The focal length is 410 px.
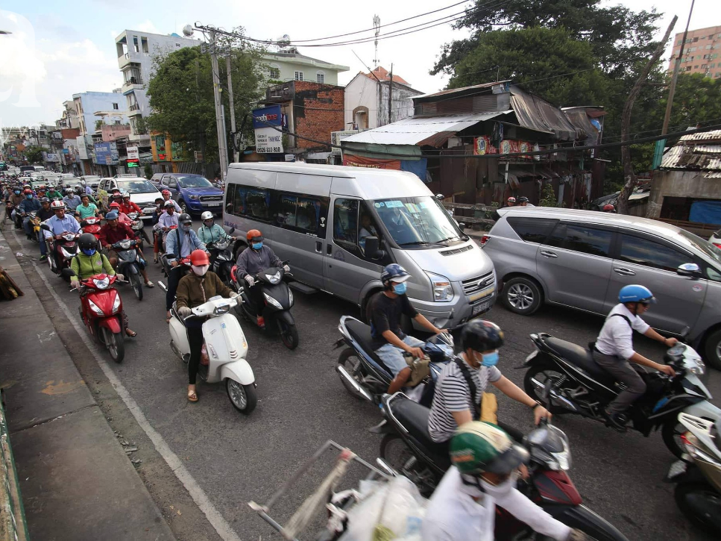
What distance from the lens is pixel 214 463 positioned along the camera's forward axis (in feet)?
12.0

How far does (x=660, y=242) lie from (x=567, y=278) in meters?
1.27

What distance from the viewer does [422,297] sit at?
5573 mm

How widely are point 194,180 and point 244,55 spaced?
43.7 ft

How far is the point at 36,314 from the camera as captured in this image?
6834 millimetres

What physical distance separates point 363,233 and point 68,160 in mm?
80419

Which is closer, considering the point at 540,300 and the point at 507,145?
the point at 540,300

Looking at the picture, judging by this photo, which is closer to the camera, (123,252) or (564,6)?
(123,252)

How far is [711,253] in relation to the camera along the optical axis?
5.67m

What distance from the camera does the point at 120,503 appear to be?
314cm

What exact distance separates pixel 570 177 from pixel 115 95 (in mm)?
70132

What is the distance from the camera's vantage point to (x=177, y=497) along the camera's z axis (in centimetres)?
330

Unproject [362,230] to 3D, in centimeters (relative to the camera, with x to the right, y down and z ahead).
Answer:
(3, -62, 630)

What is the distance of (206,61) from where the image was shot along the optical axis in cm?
2439

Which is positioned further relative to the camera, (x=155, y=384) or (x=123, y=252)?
(x=123, y=252)

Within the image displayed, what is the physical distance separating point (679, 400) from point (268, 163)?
7.66m

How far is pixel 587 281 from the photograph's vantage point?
6316mm

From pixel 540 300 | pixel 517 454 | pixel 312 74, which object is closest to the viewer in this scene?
pixel 517 454

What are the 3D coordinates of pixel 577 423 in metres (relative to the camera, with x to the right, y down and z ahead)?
(2.25, 1.59, 4.33)

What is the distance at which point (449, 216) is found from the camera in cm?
695

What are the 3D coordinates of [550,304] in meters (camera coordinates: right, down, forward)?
(3.33, 0.60, 7.30)

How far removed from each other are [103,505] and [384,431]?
7.44 feet

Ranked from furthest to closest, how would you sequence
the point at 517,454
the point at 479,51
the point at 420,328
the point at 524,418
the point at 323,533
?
1. the point at 479,51
2. the point at 420,328
3. the point at 524,418
4. the point at 323,533
5. the point at 517,454
